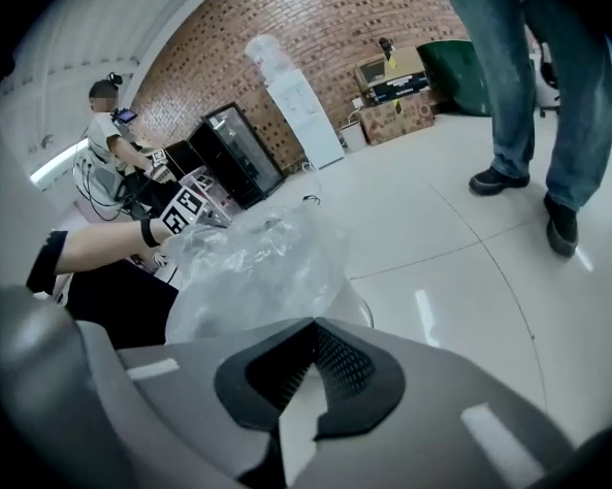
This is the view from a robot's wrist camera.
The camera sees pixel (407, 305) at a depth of 0.317 metres.
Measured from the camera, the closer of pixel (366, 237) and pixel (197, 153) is pixel (366, 237).
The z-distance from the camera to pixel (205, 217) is 0.319 metres.
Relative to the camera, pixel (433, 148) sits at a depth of 0.681 metres.
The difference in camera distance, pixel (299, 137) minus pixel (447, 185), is 0.732 metres.
